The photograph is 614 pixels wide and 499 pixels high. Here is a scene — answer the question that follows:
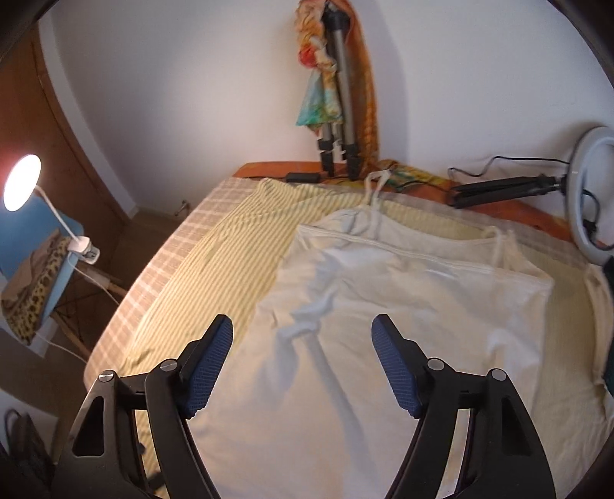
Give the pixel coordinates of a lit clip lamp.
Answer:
(20,182)

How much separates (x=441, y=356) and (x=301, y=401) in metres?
0.141

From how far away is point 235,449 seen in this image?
0.538 ft

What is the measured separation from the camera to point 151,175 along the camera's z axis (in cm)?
86.7

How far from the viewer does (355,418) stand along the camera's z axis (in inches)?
6.64

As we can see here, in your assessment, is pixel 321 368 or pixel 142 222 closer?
pixel 321 368

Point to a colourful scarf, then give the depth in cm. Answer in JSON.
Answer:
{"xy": [329, 101], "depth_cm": 29.5}

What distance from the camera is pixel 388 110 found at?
1.056ft

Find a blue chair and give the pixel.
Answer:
(18, 238)

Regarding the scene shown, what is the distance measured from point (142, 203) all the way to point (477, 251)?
155.3 cm

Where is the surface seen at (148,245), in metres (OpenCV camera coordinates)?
(-0.814, -0.048, 1.057)

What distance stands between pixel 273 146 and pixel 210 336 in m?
0.497

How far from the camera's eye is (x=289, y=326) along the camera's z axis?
0.796 feet

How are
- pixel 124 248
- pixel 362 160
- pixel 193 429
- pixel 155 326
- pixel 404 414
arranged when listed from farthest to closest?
pixel 124 248, pixel 362 160, pixel 155 326, pixel 193 429, pixel 404 414

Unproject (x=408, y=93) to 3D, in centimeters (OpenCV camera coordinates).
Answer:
(16.8, -25.6, 28.2)

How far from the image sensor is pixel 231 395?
0.204 m

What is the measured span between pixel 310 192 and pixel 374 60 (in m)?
0.254

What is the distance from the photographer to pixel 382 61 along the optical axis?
258 millimetres

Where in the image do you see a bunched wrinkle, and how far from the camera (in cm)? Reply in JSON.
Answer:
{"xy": [307, 318], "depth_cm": 24.5}

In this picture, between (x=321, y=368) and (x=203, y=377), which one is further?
(x=321, y=368)

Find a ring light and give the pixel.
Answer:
[590,195]

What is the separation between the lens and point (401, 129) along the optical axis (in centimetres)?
33.8
